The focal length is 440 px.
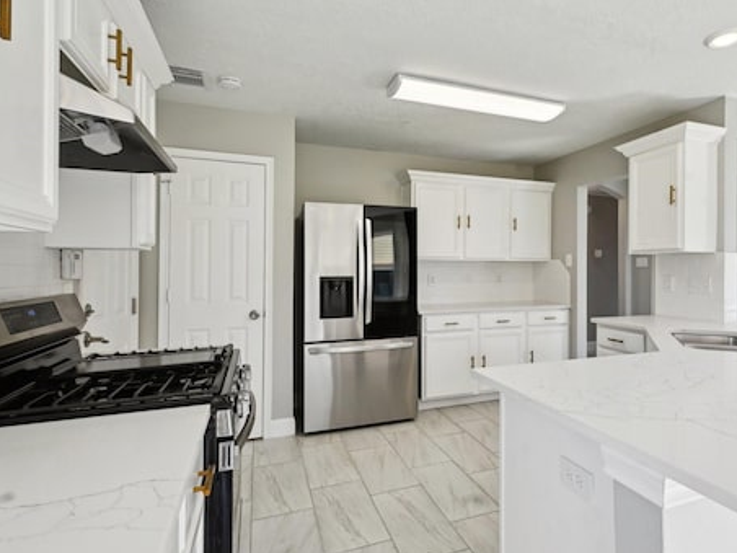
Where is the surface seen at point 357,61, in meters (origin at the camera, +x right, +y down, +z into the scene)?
(-0.04, -1.21, 2.57)

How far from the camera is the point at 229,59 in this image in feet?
8.62

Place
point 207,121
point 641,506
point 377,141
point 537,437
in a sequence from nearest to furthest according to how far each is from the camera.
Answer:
point 641,506 < point 537,437 < point 207,121 < point 377,141

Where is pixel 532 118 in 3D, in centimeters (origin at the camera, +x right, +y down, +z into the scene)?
(116, -110, 300)

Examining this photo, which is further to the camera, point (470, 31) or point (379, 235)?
point (379, 235)

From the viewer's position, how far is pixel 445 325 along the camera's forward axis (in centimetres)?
381

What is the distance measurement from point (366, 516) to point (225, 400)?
126 centimetres

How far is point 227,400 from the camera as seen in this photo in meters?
1.32

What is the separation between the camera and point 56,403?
1.27 meters

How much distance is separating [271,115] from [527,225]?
8.42 ft

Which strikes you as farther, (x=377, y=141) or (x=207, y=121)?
(x=377, y=141)

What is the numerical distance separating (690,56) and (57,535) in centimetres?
311

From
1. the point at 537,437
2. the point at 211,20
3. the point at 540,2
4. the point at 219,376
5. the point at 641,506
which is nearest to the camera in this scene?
the point at 641,506

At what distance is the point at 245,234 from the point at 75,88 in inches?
84.3

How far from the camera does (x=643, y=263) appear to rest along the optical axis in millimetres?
4887

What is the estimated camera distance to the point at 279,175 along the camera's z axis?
341 centimetres

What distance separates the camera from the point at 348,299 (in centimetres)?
340

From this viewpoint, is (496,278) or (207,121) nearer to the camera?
(207,121)

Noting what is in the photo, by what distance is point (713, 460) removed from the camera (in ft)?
2.15

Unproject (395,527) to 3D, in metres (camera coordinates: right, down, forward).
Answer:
(0.14, 1.19, 2.05)

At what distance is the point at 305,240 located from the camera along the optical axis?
335 cm

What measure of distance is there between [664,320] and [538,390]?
2.47 metres

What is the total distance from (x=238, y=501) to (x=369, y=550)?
0.82 m
